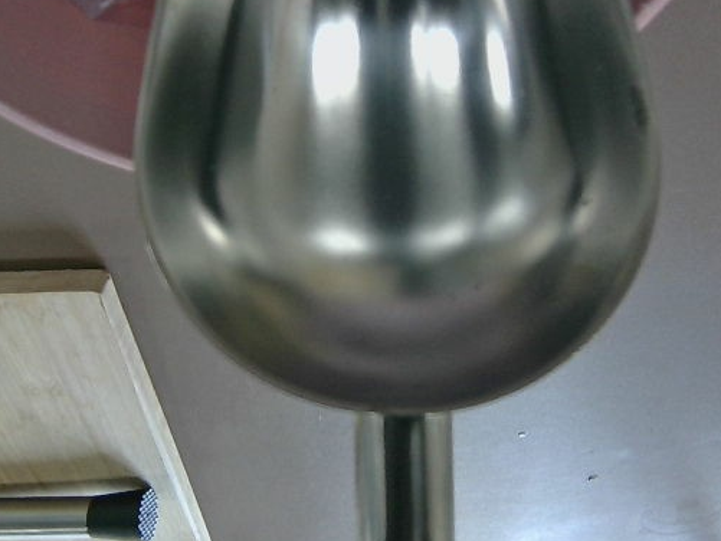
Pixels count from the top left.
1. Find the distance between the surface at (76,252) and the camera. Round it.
Its depth is about 31 centimetres.
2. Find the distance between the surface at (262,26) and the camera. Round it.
Its depth is about 11 centimetres.
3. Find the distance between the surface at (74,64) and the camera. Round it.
Its depth is about 16 centimetres.
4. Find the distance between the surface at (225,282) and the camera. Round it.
Its depth is about 12 centimetres.
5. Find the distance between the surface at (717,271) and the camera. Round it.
Its depth is about 33 centimetres.
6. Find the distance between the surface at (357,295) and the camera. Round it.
Its depth is about 11 centimetres.
